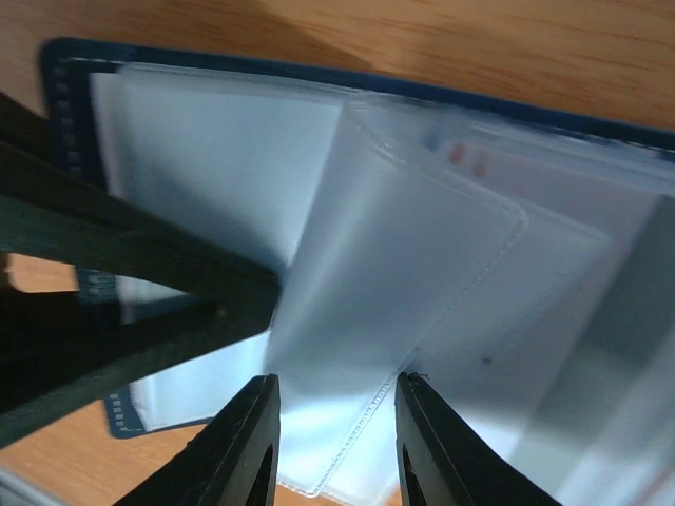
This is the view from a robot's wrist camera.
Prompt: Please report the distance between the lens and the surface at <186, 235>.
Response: Close to 3.3 inches.

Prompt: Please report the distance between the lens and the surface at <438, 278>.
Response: Close to 3.2 inches.

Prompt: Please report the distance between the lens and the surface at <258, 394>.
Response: Close to 3.1 inches.

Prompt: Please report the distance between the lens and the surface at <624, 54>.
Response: Close to 2.7 inches.

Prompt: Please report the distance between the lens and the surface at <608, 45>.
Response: Close to 2.7 inches.

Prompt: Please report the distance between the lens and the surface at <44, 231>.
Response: Close to 2.5 inches.

